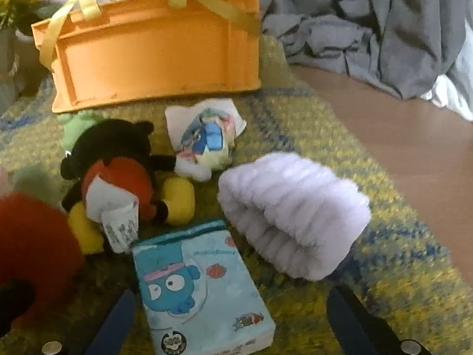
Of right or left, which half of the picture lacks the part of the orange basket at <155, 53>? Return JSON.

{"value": "right"}

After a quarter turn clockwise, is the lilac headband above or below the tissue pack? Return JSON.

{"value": "below"}

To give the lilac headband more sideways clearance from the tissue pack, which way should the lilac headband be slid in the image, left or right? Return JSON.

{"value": "right"}

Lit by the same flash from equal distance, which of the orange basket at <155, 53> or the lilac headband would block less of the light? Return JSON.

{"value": "the lilac headband"}

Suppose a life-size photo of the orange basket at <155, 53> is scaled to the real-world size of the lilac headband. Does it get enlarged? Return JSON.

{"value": "no"}

